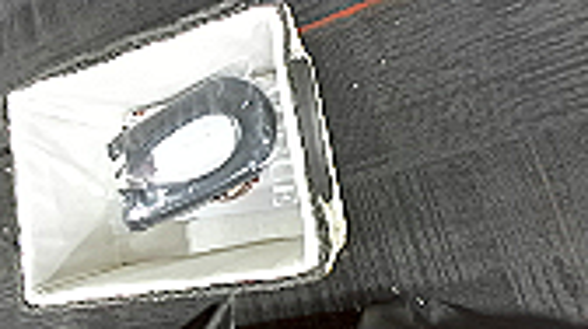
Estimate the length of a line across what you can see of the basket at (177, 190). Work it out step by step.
Physical span ≈ 27.7 cm
Endpoints: (165, 30), (186, 292)
Span in pixels = √((186 − 165)² + (292 − 30)²) = 263 px
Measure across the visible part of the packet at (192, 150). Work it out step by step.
Physical span ≈ 14.4 cm
Endpoints: (172, 103), (212, 196)
Span in pixels = √((212 − 172)² + (196 − 103)²) = 101 px
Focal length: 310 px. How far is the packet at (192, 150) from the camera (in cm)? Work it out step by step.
Depth = focal length × physical span / span in pixels = 310 × 14.4 / 101 = 44.2 cm
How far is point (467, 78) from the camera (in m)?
0.404
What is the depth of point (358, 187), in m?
0.433
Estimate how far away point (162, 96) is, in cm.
45.8
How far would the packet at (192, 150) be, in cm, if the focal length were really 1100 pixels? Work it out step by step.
Depth = focal length × physical span / span in pixels = 1100 × 14.4 / 101 = 156.8 cm
